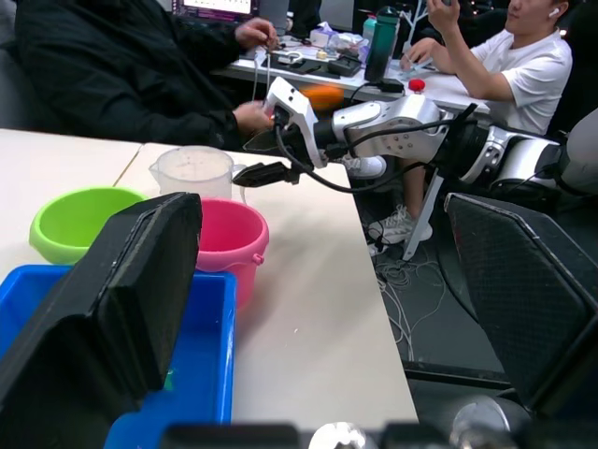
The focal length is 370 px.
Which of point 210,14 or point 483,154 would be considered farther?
point 210,14

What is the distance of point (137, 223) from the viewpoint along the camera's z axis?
0.232 ft

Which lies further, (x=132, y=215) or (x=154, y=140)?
(x=154, y=140)

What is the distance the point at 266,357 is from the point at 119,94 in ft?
2.19

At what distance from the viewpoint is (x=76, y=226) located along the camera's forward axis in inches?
15.41

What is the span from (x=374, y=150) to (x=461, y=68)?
88.4 centimetres

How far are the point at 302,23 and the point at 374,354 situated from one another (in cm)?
132.3

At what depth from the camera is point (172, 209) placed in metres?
0.08

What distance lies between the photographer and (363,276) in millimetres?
472

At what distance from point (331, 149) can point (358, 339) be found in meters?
0.21

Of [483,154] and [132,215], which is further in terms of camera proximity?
[483,154]

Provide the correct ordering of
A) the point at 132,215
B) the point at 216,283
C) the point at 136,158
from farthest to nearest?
the point at 136,158 > the point at 216,283 > the point at 132,215

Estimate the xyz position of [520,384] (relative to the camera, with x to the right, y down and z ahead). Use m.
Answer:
(0.044, 0.032, 0.071)

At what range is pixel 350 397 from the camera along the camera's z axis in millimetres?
333

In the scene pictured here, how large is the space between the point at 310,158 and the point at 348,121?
0.06 m

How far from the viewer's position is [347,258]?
1.634ft

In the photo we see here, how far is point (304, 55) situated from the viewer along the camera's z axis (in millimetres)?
1093

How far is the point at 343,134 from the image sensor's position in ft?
1.38

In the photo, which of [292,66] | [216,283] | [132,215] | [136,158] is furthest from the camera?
[292,66]

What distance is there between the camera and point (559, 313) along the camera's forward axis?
0.199 feet

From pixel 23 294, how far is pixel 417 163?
42.8 cm

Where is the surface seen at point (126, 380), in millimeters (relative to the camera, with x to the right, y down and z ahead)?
(-31, 28, 65)

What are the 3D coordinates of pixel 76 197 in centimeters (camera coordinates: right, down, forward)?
(-24.4, -2.9, 39.1)
